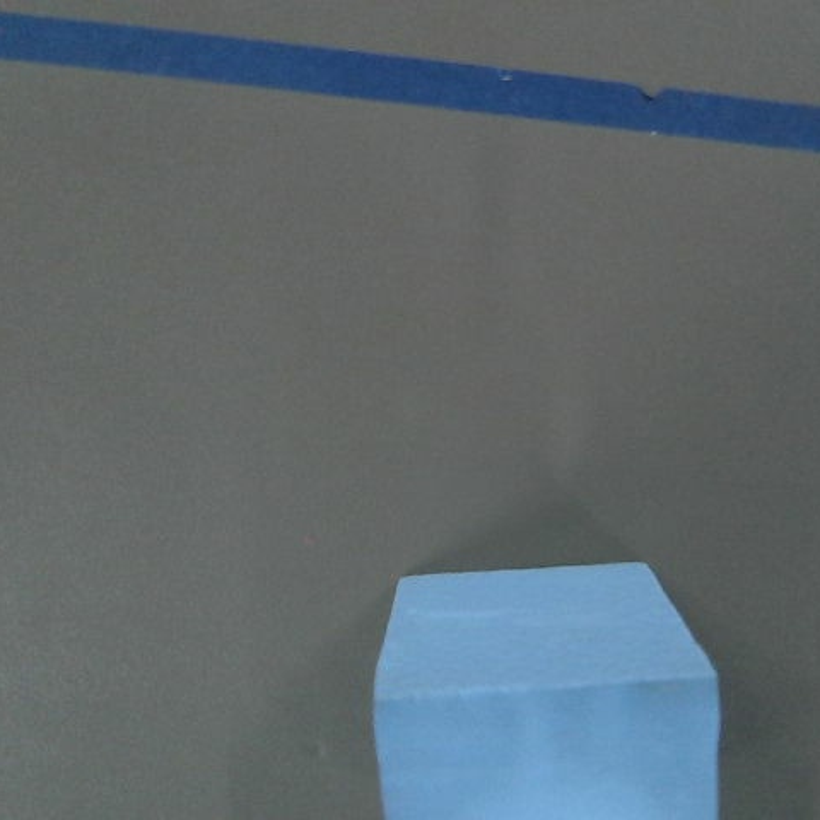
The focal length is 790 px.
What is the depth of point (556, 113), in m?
0.178
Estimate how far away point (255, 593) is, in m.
0.192
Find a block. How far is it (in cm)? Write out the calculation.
Location: (547, 692)
Edges: (374, 691), (716, 691)
Size in pixels = 716 - 374 = 342 px
Real size ~ 5.6 cm
Depth = focal length * real size / size in pixels = 790 * 5.6 / 342 = 12.9 cm
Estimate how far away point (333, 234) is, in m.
0.181
